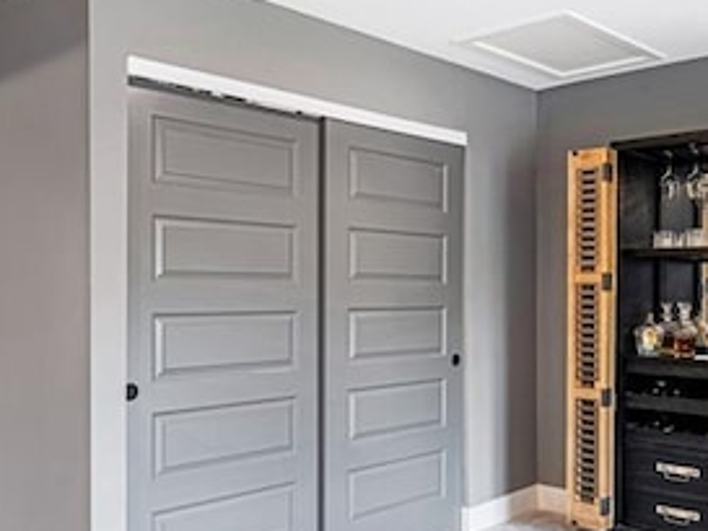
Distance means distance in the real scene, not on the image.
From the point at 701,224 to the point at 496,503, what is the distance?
1.83 m

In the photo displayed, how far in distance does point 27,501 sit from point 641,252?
2784mm

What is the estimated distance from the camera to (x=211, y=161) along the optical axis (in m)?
3.44

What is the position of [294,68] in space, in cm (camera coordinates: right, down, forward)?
(-23, -82, 372)

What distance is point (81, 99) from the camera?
3167 millimetres

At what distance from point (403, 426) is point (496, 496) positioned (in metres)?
0.85

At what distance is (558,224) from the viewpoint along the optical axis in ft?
15.6

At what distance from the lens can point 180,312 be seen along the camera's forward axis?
3339 mm

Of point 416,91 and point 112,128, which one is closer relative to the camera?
point 112,128

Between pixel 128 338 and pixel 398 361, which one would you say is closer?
pixel 128 338

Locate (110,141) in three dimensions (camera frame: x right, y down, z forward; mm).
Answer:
(-815, -425, 3158)

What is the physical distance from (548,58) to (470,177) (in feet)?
2.37

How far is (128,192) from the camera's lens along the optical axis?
3.22 m

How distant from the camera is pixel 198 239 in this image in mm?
3390

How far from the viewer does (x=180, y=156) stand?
3354 millimetres

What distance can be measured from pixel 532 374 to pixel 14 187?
9.12 feet

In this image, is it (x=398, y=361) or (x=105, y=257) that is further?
(x=398, y=361)

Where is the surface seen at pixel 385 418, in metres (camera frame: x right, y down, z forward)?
(0.16, 0.71, 4.05)

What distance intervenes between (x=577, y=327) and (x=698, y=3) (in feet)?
5.20

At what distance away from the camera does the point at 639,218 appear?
13.5 ft

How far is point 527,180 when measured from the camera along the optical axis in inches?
190
